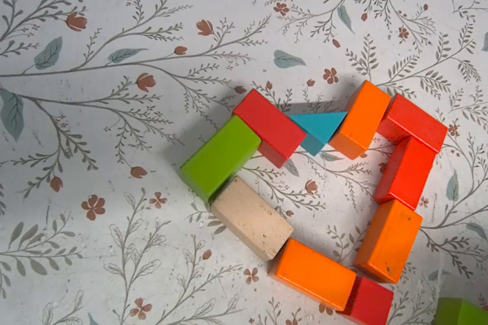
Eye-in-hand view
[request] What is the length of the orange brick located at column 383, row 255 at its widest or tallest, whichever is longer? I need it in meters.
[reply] 0.062
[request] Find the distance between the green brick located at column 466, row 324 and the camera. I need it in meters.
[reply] 0.284
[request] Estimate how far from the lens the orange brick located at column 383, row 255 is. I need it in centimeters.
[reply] 28.1
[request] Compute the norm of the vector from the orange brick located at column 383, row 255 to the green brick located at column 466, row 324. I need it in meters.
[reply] 0.087
